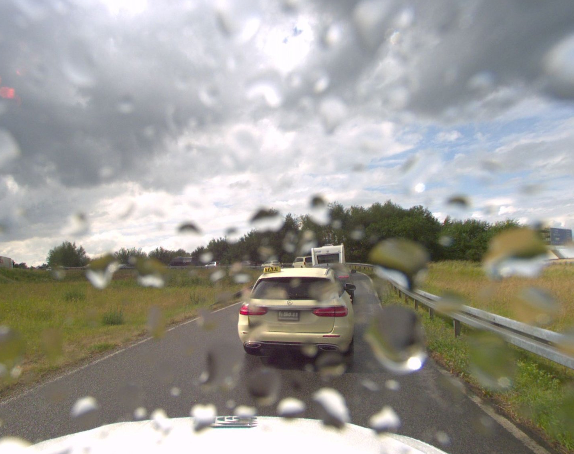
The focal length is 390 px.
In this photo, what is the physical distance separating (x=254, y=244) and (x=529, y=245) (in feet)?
148

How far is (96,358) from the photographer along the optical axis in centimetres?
607

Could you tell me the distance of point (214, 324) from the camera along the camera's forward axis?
32.2 ft

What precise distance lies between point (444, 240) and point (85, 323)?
64587 millimetres

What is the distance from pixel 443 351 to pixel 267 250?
68.7 meters

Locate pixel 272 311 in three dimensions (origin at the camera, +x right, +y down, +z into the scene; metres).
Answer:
(-0.23, 1.21, 5.58)

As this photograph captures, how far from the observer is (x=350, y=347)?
6221 mm

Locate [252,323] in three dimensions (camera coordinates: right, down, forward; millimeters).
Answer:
(-545, 1442, 5789)

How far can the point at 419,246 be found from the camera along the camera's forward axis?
63922 mm

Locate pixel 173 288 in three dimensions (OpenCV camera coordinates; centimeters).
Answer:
(-726, 383, 2362)

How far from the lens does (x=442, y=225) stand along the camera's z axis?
8432 cm

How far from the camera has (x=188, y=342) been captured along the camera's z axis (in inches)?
293

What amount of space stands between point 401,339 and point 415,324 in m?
0.54

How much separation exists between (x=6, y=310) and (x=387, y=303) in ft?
45.5

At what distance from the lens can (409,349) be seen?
23.0 feet

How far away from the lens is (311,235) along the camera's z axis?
71.9m

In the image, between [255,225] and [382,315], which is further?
[255,225]

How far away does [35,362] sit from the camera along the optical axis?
604cm

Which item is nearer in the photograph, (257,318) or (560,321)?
(257,318)

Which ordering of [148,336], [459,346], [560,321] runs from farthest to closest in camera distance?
1. [560,321]
2. [148,336]
3. [459,346]

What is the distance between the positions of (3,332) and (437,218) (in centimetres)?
7199

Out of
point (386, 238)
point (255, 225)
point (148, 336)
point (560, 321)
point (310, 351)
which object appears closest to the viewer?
point (310, 351)

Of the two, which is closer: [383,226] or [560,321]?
[560,321]
